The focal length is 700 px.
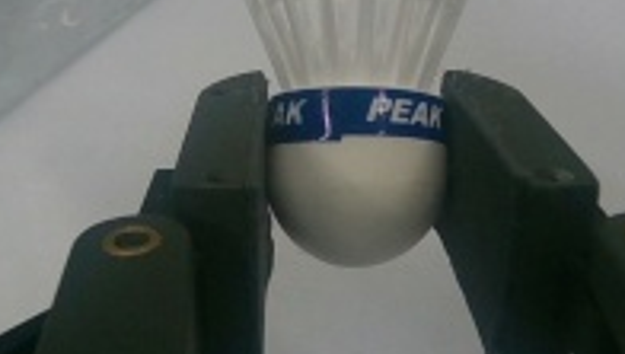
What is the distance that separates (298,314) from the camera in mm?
196

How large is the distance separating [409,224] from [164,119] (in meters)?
0.156

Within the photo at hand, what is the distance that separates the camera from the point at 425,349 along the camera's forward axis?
18.7 cm

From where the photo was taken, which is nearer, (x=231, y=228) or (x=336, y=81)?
(x=231, y=228)

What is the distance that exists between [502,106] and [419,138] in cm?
1.2

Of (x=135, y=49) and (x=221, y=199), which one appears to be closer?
(x=221, y=199)

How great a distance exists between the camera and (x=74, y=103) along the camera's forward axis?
244 mm

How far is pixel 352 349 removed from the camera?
0.189 metres

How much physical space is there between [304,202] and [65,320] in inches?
1.65

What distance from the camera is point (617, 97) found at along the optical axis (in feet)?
0.736

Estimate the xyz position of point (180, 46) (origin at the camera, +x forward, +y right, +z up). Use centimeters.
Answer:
(25.4, -4.9, 4.9)

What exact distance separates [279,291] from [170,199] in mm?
126

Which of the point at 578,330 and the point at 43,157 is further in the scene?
the point at 43,157

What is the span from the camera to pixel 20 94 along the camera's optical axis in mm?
249

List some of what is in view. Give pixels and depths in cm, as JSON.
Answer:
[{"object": "shuttlecock", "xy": [355, 4], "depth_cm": 9.5}]

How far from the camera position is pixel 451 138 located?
3.90 inches

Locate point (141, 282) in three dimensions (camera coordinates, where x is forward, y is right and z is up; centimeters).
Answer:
(6.6, -1.6, -1.0)

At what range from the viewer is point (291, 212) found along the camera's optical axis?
9.8 centimetres
